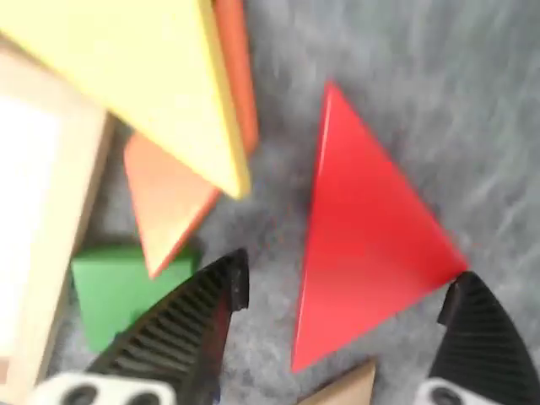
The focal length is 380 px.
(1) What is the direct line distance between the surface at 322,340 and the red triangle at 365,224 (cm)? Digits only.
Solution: 4.4
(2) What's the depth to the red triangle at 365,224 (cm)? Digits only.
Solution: 10.4
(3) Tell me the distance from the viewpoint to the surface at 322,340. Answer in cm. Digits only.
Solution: 12.4
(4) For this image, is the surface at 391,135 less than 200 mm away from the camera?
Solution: Yep
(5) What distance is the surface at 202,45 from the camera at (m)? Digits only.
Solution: 0.081
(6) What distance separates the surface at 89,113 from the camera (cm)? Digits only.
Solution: 9.5
